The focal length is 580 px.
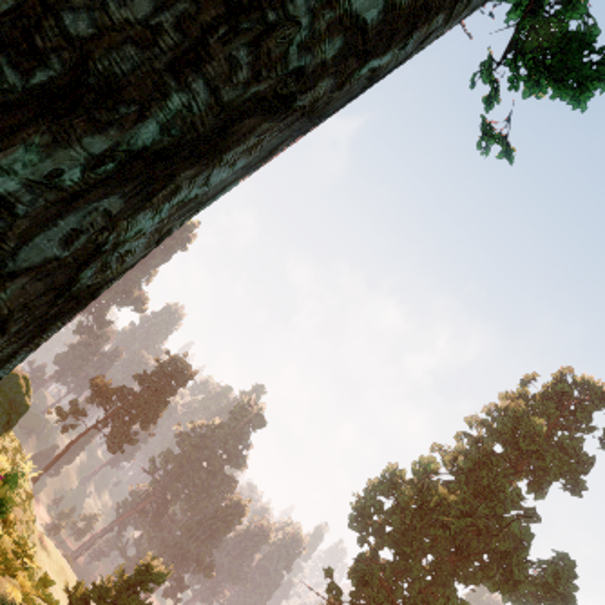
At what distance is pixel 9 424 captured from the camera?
27.8 metres

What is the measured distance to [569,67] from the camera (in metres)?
12.4

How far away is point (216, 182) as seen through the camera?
1848 mm

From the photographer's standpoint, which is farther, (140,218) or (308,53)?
(308,53)

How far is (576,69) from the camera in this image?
12208 mm

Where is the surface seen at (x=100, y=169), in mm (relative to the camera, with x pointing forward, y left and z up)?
(1474, 522, 329)

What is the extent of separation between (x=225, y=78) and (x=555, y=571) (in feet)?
135

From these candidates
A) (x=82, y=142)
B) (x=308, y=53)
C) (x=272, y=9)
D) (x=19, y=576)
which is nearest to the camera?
(x=82, y=142)

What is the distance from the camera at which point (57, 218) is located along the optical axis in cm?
144

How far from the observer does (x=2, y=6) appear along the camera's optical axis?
1297 millimetres

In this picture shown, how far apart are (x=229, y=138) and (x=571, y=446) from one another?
49.2m

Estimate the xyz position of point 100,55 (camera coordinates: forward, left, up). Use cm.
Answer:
(140, 49, 57)

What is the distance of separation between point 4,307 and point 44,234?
217mm

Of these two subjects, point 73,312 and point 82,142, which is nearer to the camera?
point 82,142

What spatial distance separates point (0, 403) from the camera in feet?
89.9

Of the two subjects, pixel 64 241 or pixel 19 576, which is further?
pixel 19 576

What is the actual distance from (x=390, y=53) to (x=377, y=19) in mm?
196

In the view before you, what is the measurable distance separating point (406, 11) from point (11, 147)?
1297mm

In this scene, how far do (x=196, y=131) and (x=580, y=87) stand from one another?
12.6 m

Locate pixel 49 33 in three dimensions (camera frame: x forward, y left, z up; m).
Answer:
(1.34, 0.58, 0.60)

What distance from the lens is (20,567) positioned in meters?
4.28

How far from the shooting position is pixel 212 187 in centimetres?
186

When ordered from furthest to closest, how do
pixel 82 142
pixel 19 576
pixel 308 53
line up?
pixel 19 576, pixel 308 53, pixel 82 142
